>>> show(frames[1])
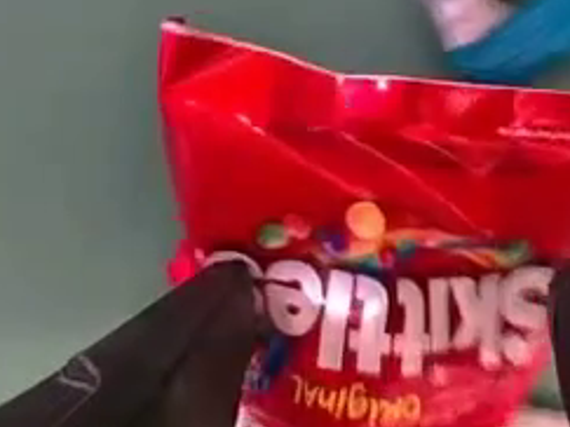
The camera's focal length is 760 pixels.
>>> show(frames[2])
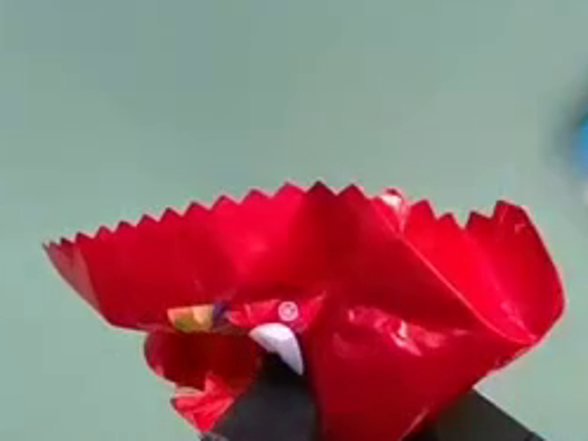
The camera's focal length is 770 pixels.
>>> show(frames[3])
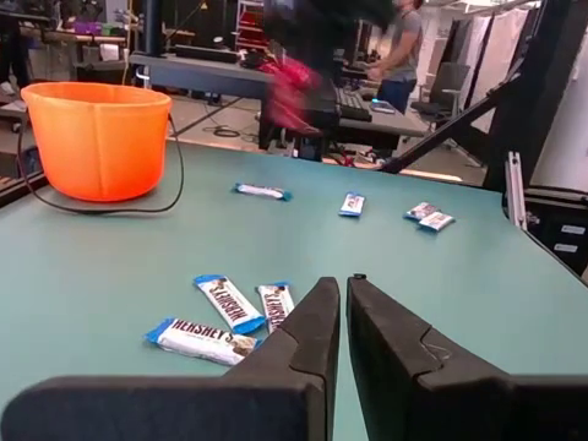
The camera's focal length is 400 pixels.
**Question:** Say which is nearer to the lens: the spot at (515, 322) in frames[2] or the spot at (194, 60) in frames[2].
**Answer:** the spot at (515, 322) in frames[2]

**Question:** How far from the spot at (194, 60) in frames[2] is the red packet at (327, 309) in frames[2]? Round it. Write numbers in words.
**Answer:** twelve centimetres

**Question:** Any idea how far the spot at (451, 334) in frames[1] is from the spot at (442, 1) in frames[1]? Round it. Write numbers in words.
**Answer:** five centimetres

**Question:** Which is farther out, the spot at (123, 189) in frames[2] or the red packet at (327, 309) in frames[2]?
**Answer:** the spot at (123, 189) in frames[2]

